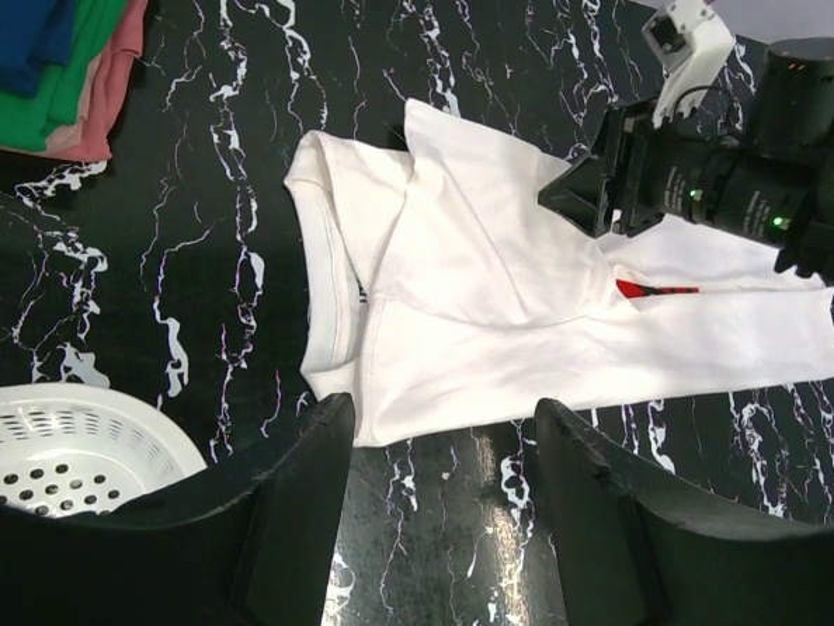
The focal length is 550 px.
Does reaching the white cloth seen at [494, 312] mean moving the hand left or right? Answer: In this image, the white cloth seen at [494, 312] sits on the gripper's right.
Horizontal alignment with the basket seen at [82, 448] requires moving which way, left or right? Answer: To reach the basket seen at [82, 448], the hand has to go left.
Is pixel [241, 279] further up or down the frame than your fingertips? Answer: Pixel [241, 279] is further up in the frame.
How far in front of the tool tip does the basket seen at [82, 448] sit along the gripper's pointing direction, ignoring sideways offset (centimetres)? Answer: Counting only the direction the gripper points, the basket seen at [82, 448] is ahead of the jaw tips by 7.7 cm.
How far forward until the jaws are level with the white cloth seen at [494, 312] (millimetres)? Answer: Looking down the gripper's axis, the fingertips are behind the white cloth seen at [494, 312] by 237 mm.
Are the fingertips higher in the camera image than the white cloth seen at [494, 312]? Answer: No.
